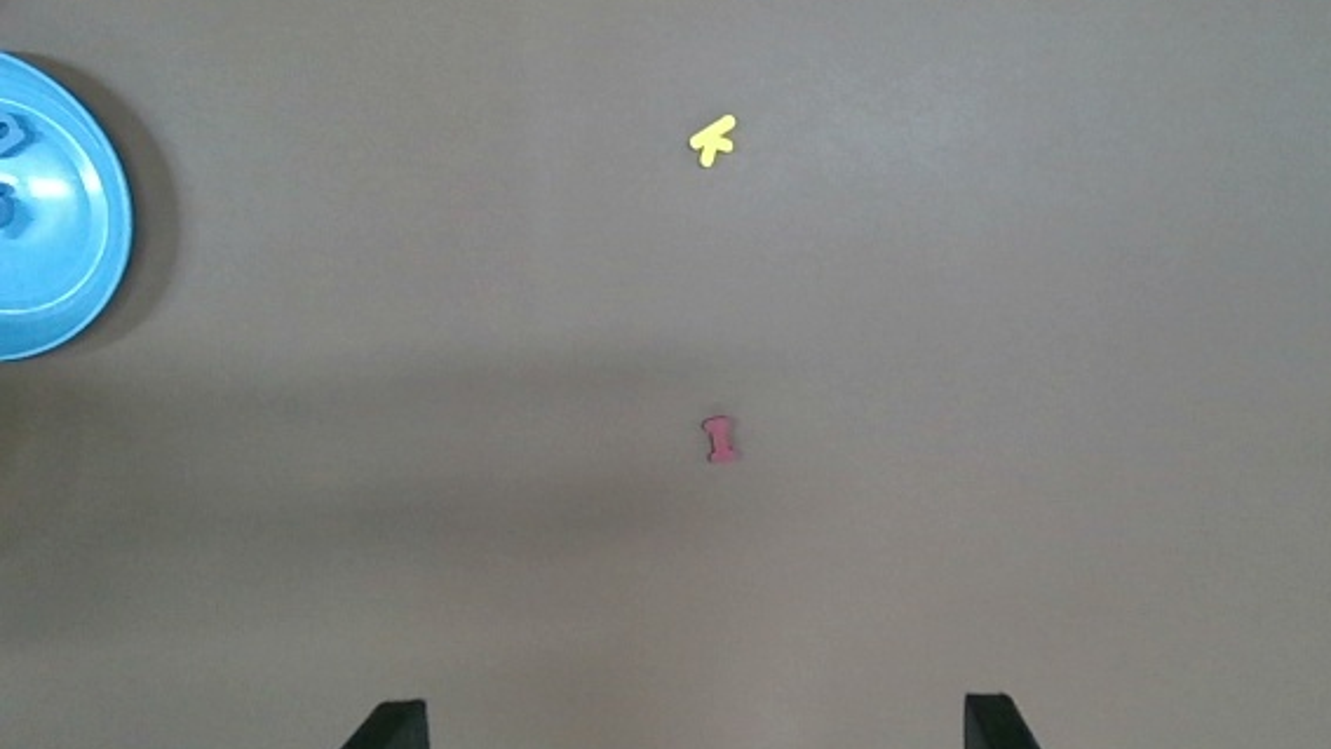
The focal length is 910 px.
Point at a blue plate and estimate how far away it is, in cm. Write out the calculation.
Pixel: (64, 196)
Opposite edges: (65, 92), (65, 341)
Apparent size = 341 − 92 = 249 px
Actual size ≈ 15.8 cm
Depth = focal length × actual size / apparent size = 910 × 15.8 / 249 = 57.7 cm
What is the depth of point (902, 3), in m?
0.595
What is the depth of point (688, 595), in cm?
66.3
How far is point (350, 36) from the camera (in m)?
0.585
